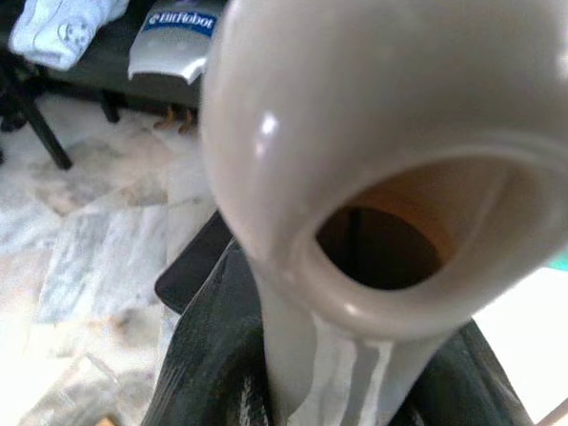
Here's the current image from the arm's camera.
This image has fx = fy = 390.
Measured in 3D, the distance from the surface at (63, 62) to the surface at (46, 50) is 3 cm.
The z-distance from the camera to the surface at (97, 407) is 77 cm.
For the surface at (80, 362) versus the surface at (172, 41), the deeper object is the surface at (80, 362).
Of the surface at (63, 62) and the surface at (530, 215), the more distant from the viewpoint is the surface at (63, 62).
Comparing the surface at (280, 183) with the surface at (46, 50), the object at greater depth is the surface at (46, 50).
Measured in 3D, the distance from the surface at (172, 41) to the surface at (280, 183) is 74 cm.
